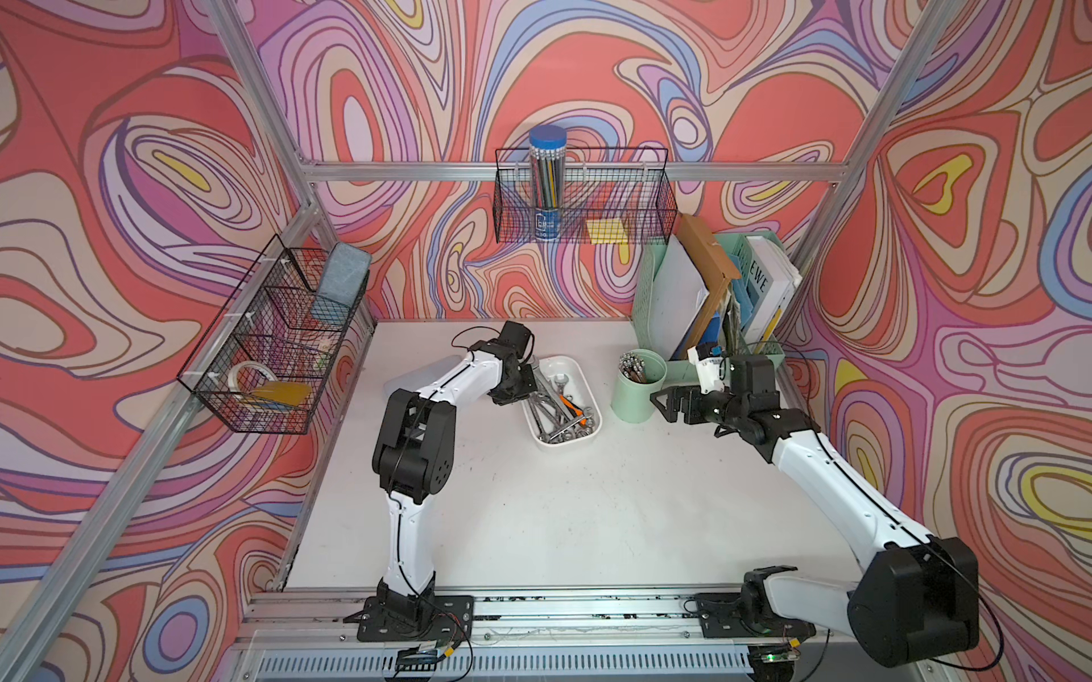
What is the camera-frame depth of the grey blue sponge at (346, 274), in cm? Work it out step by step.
Edge pixels: (335, 300), (357, 248)
Actual span ≈ 11.3 cm
Span in the image = √((357 - 335)² + (300 - 248)²) = 56 px
Focal length ≈ 420 px
Distance from the camera = focal length · actual span / span in the image = 420 · 11.3 / 56 = 84.8 cm
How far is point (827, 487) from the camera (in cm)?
49.8
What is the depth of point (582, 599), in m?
0.79
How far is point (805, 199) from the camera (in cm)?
97.8
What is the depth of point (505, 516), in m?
0.88
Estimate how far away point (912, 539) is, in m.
0.43
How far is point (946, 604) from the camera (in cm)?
43.1
